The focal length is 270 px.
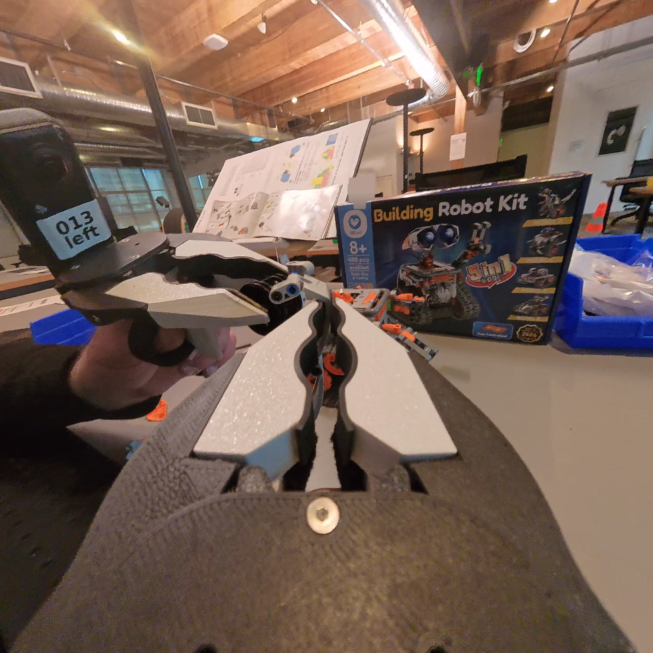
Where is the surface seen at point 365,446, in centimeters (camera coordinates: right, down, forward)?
(1.0, 3.0, 6.9)

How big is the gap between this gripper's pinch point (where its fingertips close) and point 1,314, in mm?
1611

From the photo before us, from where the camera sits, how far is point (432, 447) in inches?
2.57

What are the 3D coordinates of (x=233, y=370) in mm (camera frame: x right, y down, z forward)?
(-30, 14, 87)

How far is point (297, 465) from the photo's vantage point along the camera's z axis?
0.876 ft

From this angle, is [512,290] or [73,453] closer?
[73,453]

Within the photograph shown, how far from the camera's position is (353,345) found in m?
0.10

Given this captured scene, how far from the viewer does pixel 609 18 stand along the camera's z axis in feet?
15.19

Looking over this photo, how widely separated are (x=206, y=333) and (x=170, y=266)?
2.88 inches

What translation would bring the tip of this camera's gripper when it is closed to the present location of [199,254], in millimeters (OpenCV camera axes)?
(-86, -34, 32)

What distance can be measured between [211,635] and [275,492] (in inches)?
0.76

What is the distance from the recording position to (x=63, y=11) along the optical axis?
9.493ft

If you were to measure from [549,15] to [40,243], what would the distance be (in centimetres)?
720.9

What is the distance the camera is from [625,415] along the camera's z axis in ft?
0.90

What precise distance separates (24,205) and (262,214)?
0.46m

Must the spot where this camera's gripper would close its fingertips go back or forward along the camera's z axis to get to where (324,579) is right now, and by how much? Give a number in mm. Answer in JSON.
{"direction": "back", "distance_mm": 110}

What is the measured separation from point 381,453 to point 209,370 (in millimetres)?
213

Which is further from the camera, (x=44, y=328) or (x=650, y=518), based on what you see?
(x=44, y=328)

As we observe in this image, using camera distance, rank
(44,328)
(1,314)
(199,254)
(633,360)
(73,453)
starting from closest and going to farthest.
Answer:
(199,254), (73,453), (633,360), (44,328), (1,314)

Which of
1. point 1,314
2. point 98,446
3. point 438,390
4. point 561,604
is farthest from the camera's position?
point 1,314

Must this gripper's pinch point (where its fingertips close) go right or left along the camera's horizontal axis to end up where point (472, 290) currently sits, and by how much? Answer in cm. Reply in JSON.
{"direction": "right", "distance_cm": 22.0}

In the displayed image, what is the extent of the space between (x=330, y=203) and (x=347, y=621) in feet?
1.80

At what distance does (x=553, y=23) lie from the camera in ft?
13.98

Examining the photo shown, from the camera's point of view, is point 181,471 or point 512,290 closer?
point 181,471

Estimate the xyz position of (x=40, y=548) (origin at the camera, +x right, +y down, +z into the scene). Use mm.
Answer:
(-215, 166, 206)

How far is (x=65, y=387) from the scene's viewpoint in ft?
0.82

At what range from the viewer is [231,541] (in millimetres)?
46
